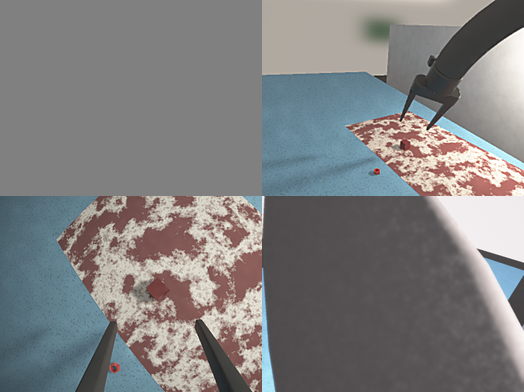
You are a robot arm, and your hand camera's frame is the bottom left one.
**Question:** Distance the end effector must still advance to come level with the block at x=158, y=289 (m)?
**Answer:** 0.092 meters

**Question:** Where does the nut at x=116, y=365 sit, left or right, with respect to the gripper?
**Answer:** left

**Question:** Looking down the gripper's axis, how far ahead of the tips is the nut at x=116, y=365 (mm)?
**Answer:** 66 millimeters

